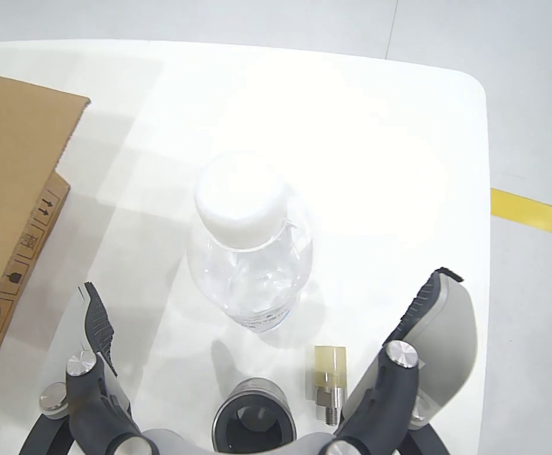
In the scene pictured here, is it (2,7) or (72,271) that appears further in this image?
(2,7)

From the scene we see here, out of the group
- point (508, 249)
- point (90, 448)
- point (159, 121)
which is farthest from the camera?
point (508, 249)

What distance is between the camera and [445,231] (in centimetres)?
28.6

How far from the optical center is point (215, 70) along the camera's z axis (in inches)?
13.84

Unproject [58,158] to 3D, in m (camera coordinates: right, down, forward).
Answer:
(-0.119, -0.038, 0.144)

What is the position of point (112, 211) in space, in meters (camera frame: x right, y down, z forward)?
(-0.173, -0.014, 0.283)

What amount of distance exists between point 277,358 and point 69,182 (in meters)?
0.29

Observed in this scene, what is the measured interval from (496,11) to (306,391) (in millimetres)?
1852

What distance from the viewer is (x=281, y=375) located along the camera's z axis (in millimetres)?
232

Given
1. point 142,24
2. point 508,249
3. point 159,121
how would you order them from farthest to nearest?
point 142,24 → point 508,249 → point 159,121

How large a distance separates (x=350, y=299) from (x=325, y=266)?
0.117ft

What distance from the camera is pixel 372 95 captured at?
340 mm

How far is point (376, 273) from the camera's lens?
0.879 ft

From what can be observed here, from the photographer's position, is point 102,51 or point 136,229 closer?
point 136,229

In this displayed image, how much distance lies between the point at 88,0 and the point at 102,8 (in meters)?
0.13

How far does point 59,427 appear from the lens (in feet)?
0.22

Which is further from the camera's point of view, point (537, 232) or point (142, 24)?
point (142, 24)

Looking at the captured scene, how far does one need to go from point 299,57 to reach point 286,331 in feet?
1.04

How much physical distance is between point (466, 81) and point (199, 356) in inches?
16.35

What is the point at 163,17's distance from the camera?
1284 millimetres

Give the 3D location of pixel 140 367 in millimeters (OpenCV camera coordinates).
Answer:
(-119, 126, 228)

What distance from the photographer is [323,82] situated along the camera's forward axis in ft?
1.13

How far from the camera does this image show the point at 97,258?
0.26 metres
